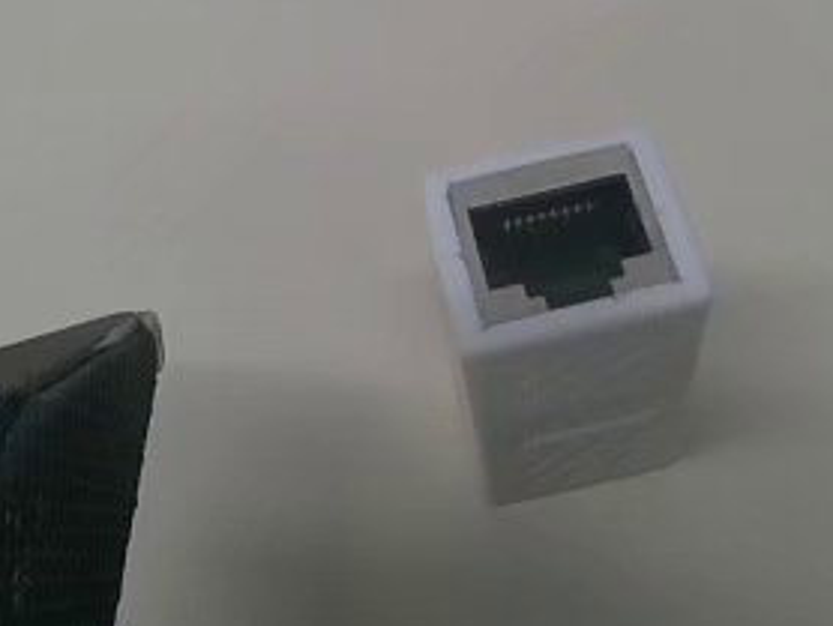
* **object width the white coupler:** 2.0 cm.
